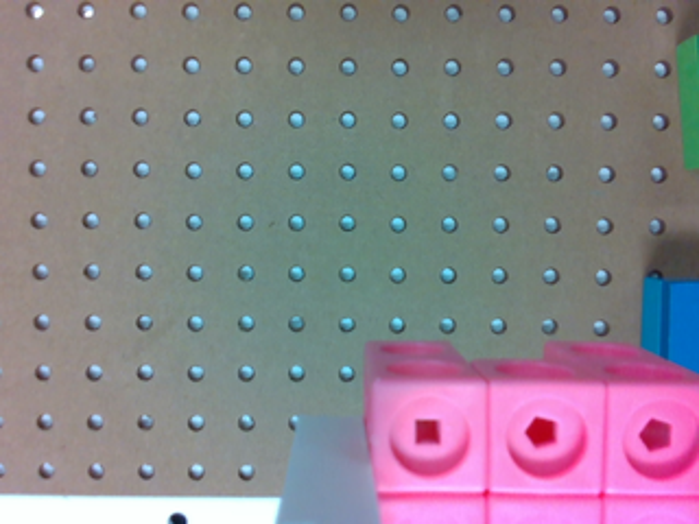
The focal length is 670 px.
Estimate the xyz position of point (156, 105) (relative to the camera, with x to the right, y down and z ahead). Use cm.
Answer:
(-9.4, -7.5, 32.4)

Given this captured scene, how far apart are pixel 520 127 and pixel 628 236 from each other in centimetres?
7.5

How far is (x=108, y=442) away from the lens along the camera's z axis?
0.33 meters

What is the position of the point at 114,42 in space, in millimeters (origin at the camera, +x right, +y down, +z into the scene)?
(-113, -104, 322)

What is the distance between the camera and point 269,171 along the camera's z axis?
326 millimetres

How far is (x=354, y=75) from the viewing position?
0.32 metres

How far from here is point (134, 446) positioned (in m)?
0.33

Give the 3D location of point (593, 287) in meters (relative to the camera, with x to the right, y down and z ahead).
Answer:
(0.119, 0.013, 0.330)

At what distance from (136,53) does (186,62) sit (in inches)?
0.95

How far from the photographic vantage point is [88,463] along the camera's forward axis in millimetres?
335

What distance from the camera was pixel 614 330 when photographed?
0.33m

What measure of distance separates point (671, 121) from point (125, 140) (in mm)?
263

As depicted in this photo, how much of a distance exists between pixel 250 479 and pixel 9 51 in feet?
0.78

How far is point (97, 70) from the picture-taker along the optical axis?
1.060 ft

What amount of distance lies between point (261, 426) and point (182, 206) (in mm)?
116

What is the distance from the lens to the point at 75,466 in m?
0.34

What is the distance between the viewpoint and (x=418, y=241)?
32.9 centimetres

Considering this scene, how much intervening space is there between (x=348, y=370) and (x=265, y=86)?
14.5 cm
